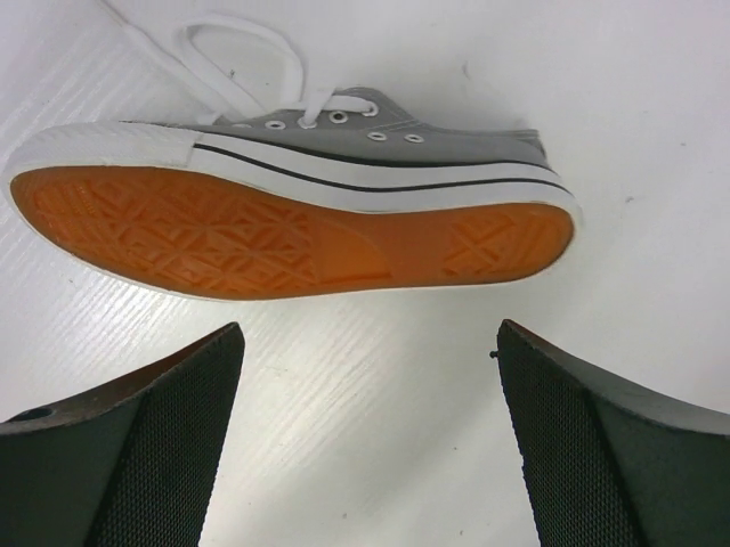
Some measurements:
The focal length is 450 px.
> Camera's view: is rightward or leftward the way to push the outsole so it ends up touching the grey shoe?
rightward
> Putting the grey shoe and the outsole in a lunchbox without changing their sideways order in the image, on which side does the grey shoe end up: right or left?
right
